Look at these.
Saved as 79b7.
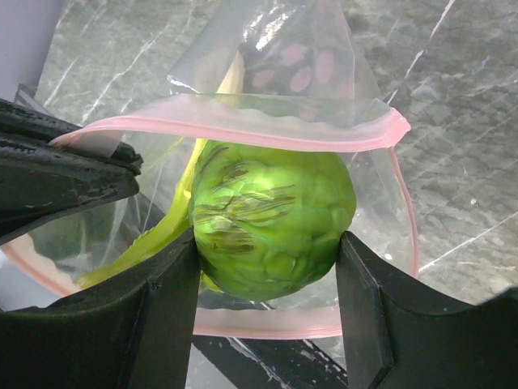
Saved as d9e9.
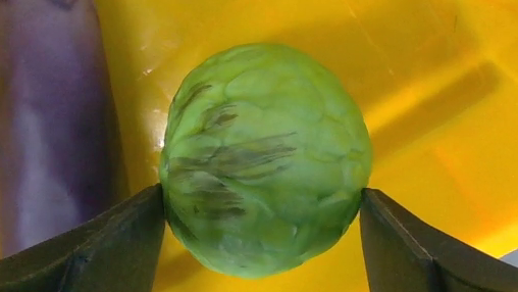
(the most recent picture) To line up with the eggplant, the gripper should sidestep left.
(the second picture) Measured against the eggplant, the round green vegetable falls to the right in the image.
